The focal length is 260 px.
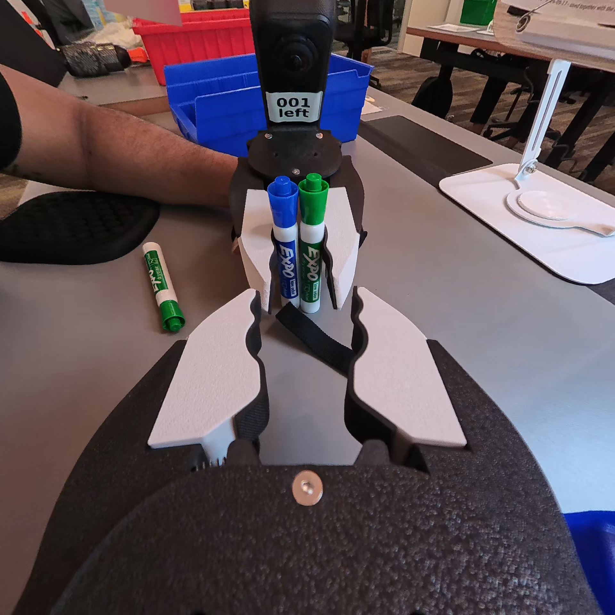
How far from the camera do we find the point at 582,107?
1316 mm

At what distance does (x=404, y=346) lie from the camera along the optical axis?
0.089 meters

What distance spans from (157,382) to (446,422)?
80 millimetres

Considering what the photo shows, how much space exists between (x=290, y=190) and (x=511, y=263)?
0.854 ft

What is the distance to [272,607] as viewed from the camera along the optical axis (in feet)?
0.121

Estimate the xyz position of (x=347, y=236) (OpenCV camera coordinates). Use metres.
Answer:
(0.028, -0.050, 0.180)

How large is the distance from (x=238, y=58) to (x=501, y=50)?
1.521m

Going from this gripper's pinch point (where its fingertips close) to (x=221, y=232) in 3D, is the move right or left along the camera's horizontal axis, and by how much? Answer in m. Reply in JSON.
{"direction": "left", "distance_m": 0.106}

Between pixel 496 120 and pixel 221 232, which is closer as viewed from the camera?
pixel 221 232

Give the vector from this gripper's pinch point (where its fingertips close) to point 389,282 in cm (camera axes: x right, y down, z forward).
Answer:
(8.4, -1.7, 11.8)

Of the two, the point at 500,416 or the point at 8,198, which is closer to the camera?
the point at 500,416

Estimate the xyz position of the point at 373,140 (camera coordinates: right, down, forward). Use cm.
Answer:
(12.3, -31.2, 48.1)

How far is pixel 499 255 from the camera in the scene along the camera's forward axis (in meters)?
0.283

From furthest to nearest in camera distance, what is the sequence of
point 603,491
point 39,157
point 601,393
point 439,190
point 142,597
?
point 439,190 > point 39,157 > point 601,393 > point 603,491 > point 142,597

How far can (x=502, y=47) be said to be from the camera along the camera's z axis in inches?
48.39

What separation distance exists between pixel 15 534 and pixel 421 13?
6387 mm

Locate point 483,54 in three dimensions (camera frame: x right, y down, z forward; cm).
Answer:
(100.2, -144.3, 147.2)

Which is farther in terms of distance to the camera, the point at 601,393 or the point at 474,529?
the point at 601,393

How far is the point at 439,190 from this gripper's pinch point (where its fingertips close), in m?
0.333

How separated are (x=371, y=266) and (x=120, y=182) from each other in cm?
32.5

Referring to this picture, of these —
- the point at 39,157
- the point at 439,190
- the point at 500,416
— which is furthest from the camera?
the point at 439,190

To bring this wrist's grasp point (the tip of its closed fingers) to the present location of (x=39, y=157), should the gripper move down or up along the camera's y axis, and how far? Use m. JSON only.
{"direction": "up", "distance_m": 0.155}

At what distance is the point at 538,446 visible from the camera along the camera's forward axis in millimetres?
170

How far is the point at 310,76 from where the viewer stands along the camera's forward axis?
0.529 ft

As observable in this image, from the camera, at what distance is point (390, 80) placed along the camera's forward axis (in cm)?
351.8

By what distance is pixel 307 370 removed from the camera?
207 millimetres

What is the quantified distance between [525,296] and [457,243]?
8.9cm
